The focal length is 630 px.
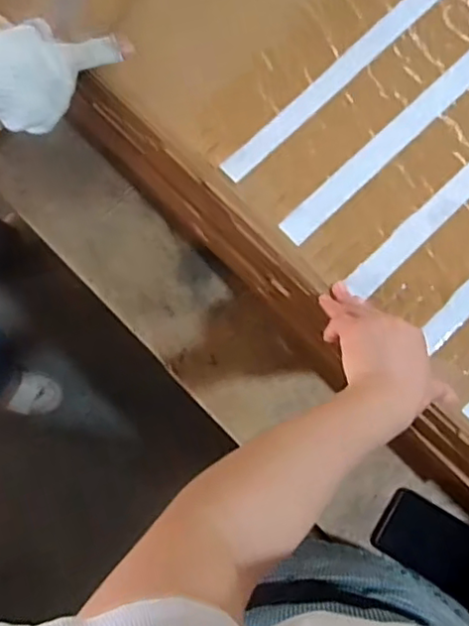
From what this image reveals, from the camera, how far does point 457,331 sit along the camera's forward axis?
58.6cm

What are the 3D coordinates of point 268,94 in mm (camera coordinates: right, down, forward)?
(34, -220, 644)

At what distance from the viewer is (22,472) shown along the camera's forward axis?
51.06 inches

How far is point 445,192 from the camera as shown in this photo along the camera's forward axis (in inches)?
24.20

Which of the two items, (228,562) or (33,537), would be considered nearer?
(228,562)

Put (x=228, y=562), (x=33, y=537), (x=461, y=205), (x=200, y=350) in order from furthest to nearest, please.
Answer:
(x=33, y=537) → (x=200, y=350) → (x=461, y=205) → (x=228, y=562)

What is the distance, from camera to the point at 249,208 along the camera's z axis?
0.62m

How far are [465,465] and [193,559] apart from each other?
355 millimetres

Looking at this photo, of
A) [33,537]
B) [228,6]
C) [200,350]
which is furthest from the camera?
[33,537]

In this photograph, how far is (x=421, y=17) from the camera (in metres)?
0.65

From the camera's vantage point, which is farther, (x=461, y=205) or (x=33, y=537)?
(x=33, y=537)

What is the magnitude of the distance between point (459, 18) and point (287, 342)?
39.1cm

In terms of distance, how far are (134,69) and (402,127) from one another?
0.28 meters

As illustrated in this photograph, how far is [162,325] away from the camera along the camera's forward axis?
29.60 inches

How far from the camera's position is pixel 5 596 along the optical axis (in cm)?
126.0

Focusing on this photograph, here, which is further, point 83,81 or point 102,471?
point 102,471

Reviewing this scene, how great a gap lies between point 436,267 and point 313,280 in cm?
11.5

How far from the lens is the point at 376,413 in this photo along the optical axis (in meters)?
0.47

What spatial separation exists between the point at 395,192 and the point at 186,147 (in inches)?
8.36

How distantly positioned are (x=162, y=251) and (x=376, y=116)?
11.54 inches

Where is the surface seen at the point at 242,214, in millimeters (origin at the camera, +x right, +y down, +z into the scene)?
(8, -96, 621)

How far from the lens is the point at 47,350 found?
1.30 m

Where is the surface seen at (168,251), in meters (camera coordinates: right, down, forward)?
(-0.081, -0.074, 0.770)
